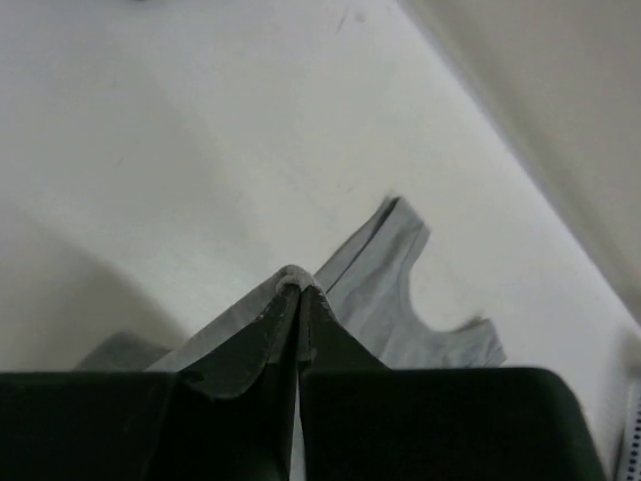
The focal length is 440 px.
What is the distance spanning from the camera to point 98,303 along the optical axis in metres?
0.25

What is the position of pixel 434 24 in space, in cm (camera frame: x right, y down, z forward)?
(10.8, -20.4, 41.8)

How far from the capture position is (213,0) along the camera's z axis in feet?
0.97

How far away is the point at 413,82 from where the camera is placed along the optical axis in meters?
0.40

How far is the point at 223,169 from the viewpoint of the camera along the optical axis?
0.967 ft

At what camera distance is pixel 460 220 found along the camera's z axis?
42.9 centimetres

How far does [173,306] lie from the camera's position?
271 millimetres

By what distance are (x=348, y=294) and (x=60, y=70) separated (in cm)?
24.1

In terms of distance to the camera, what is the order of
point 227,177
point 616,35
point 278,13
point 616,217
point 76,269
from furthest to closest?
1. point 616,217
2. point 616,35
3. point 278,13
4. point 227,177
5. point 76,269

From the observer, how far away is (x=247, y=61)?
1.012 feet

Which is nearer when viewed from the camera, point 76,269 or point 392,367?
point 76,269

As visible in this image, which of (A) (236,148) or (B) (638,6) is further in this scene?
(B) (638,6)

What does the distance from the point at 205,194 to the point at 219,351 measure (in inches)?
8.33

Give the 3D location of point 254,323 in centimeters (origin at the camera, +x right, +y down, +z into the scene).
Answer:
(-1.6, 2.0, 10.7)

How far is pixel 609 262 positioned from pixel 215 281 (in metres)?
0.54

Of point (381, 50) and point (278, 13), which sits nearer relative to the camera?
point (278, 13)

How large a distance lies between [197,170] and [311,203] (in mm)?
89

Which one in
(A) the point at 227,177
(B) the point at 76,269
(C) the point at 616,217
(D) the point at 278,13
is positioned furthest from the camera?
(C) the point at 616,217

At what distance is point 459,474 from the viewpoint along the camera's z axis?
0.03m

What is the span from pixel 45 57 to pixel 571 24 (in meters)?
0.39

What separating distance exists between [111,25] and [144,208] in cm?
11.0

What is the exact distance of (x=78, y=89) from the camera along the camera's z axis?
0.25 metres

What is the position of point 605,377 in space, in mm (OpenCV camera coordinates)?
(375, 180, 576)
